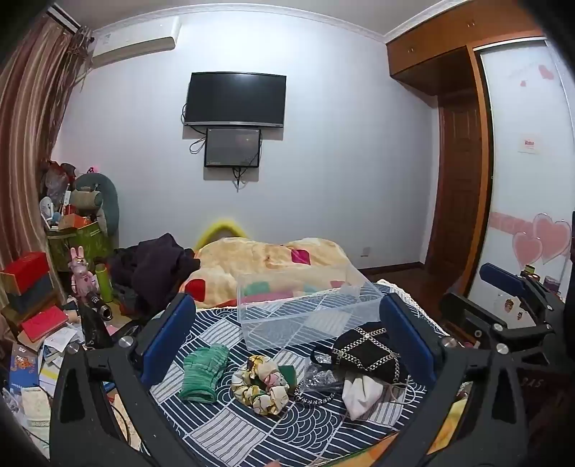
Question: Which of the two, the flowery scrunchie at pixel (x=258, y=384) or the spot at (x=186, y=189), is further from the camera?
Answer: the spot at (x=186, y=189)

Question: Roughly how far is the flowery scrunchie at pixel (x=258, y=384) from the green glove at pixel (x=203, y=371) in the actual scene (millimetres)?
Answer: 86 mm

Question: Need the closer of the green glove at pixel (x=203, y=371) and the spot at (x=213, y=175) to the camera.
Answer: the green glove at pixel (x=203, y=371)

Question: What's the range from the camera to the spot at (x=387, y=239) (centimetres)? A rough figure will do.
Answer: 207 cm

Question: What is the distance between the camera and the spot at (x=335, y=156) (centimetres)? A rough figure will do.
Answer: 171 cm

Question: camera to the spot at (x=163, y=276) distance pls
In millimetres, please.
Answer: 664 mm

